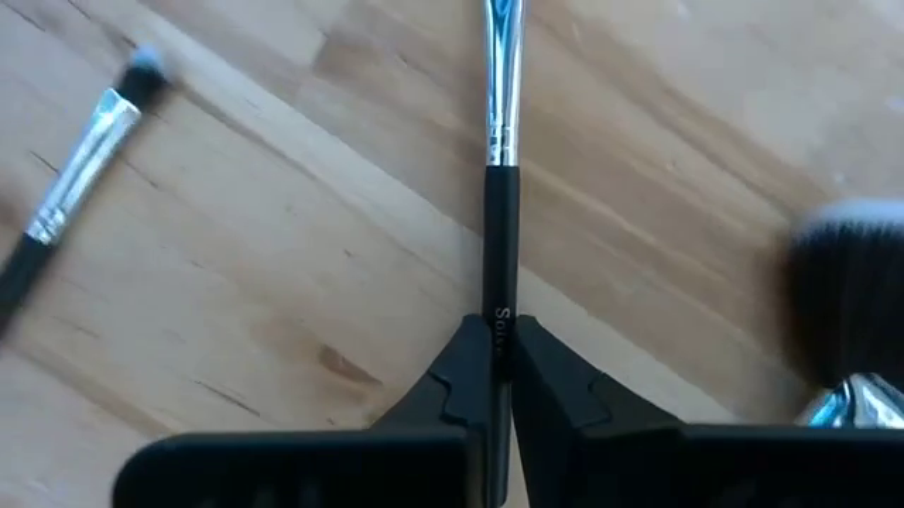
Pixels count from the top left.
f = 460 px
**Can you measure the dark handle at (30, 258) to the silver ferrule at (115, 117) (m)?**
0.039 meters.

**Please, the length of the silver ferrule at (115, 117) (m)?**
0.038 meters.

